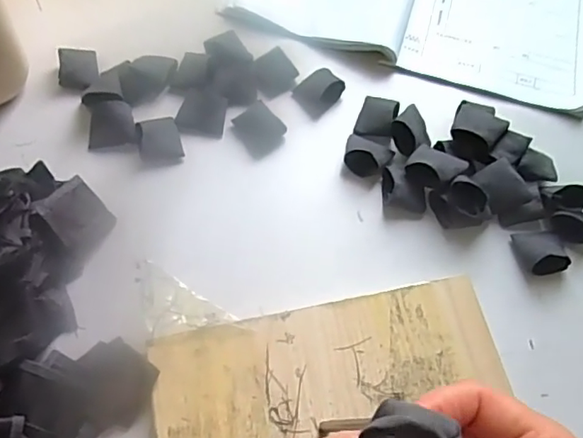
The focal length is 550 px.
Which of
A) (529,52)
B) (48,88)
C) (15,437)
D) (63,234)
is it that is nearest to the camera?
(15,437)

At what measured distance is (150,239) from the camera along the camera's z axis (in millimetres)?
448

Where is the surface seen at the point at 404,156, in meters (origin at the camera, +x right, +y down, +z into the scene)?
(0.101, -0.056, 0.490)

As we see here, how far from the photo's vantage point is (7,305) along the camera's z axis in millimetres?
364

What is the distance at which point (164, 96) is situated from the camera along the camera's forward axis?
1.648 feet

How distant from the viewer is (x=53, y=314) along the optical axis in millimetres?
400

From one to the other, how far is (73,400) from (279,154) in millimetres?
257

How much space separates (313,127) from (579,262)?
0.258 metres

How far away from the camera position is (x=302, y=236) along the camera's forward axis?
1.531 feet

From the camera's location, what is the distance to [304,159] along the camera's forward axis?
0.495 m

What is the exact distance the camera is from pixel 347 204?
0.477m

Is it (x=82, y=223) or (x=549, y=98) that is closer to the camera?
(x=82, y=223)

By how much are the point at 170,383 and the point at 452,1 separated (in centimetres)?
48.1

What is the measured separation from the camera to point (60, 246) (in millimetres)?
412

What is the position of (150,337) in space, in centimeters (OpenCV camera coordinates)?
(-10.1, 8.4, 39.2)

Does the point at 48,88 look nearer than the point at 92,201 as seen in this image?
No

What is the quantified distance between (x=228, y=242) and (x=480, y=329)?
21.0 cm

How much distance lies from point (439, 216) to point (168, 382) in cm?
25.6

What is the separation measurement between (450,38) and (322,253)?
276 millimetres

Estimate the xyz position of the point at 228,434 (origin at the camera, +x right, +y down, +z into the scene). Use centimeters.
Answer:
(-4.3, 14.5, 36.9)

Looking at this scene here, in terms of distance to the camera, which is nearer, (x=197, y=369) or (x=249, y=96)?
(x=197, y=369)

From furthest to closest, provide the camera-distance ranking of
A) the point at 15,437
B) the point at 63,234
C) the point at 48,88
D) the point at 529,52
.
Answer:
the point at 529,52
the point at 48,88
the point at 63,234
the point at 15,437

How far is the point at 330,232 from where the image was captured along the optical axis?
46.8 centimetres
